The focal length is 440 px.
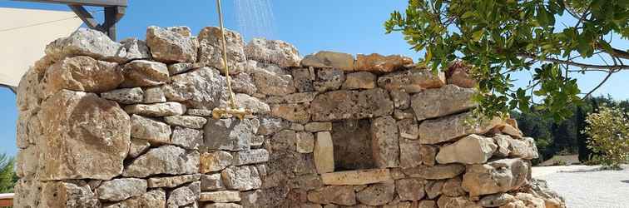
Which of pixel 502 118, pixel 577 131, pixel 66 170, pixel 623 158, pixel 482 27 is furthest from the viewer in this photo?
pixel 577 131

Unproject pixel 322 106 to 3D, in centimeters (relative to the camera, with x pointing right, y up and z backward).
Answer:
(6, -2, -340)

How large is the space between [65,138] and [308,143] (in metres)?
1.64

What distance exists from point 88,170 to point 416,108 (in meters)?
2.24

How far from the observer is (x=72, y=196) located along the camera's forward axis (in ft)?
7.46

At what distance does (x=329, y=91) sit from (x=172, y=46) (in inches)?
48.9

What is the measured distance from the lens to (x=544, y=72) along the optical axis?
4.36 ft

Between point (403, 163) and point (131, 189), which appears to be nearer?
point (131, 189)

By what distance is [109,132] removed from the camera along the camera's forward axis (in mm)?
2434

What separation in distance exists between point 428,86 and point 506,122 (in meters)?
0.75

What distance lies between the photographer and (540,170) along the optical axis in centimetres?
1105

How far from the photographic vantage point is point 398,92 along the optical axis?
11.2 feet

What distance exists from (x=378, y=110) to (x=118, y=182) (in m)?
1.88

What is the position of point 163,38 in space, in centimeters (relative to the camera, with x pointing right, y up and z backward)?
(-93, 40, -273)

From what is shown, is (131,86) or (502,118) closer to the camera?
(502,118)

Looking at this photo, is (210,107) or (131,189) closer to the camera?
(131,189)

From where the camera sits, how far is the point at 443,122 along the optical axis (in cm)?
324

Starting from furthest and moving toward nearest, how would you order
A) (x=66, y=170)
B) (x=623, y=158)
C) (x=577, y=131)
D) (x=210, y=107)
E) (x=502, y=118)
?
(x=577, y=131) → (x=623, y=158) → (x=210, y=107) → (x=66, y=170) → (x=502, y=118)

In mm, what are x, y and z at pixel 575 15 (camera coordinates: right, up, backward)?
(783, 266, -1325)

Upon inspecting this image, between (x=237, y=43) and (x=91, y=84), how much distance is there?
3.42 feet

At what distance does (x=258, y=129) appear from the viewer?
3203mm

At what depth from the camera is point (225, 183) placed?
2.91 m

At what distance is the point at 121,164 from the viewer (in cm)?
245
